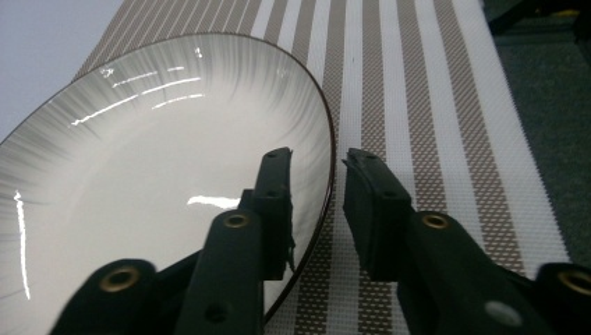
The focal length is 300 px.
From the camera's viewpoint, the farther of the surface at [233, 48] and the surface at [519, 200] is the surface at [233, 48].
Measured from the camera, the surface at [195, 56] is 0.172 metres away.
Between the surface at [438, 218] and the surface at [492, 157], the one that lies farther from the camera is the surface at [492, 157].
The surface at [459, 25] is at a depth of 0.177 metres.
